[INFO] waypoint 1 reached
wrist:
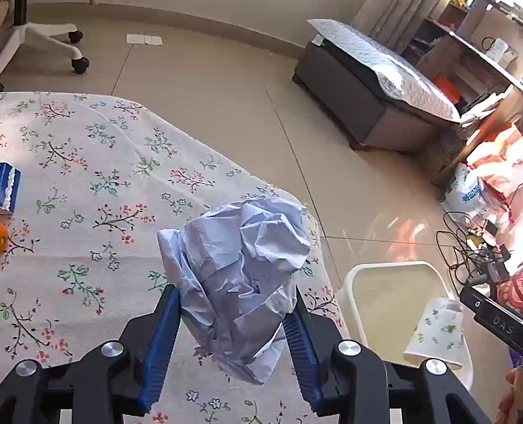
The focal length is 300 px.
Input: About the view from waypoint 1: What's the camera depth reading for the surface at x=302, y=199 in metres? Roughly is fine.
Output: 0.81
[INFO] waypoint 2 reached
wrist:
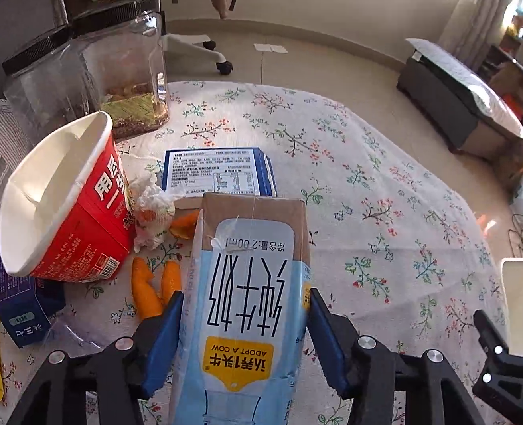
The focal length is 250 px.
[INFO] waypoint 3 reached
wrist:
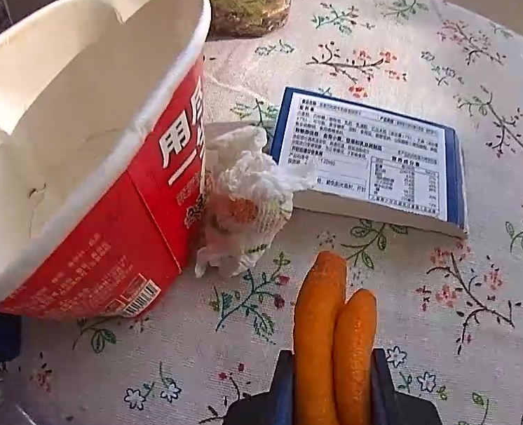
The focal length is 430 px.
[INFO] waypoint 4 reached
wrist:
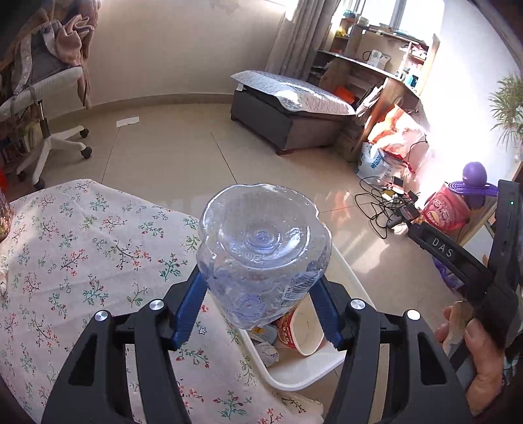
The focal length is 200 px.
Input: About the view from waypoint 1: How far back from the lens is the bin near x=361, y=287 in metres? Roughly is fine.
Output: 0.36
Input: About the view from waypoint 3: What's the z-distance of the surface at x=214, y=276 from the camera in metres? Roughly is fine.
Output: 0.18
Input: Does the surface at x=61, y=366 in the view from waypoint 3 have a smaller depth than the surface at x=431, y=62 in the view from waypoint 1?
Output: Yes.
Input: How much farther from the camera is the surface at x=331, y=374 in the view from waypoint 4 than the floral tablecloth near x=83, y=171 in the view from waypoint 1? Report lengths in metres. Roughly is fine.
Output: 0.12
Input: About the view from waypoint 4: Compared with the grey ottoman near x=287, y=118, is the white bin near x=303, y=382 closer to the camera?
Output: Yes.
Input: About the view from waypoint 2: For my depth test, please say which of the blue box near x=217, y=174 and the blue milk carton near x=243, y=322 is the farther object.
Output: blue box
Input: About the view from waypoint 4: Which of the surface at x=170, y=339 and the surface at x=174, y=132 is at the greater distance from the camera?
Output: surface at x=174, y=132
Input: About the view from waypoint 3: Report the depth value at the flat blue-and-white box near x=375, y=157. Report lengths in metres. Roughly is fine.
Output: 0.19
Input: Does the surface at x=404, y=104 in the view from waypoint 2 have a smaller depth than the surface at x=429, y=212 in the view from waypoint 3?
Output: No.
